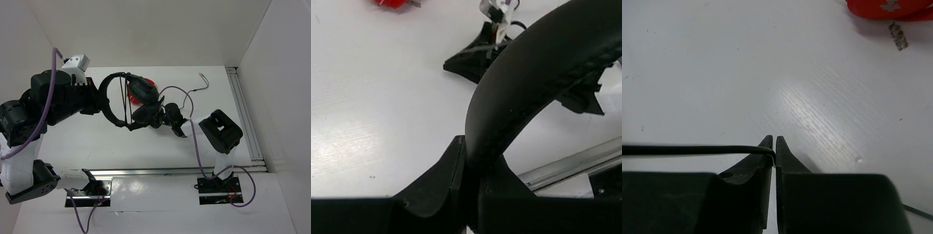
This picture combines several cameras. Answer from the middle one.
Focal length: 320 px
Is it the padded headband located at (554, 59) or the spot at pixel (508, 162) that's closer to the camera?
The padded headband located at (554, 59).
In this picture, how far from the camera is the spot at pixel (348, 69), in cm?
~57.5 cm.
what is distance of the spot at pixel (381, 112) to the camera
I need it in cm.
~57.9 cm.
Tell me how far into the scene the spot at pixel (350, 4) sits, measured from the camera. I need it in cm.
~59.3 cm.
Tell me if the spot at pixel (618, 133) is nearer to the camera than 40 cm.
No.
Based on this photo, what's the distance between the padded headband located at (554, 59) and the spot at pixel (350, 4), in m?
~0.597 m.
